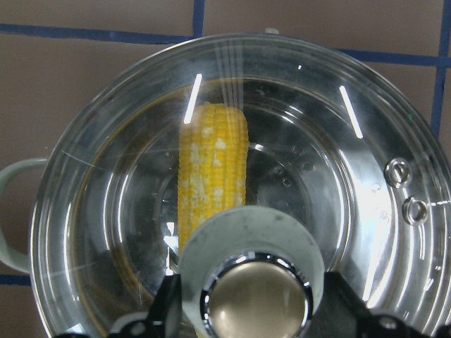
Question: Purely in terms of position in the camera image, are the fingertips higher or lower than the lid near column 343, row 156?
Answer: lower

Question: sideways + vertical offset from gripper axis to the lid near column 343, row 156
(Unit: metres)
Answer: 0.072 metres right, 0.058 metres up

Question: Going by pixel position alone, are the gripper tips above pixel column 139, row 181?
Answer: no

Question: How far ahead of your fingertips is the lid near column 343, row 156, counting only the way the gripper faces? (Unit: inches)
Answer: 3.3 inches

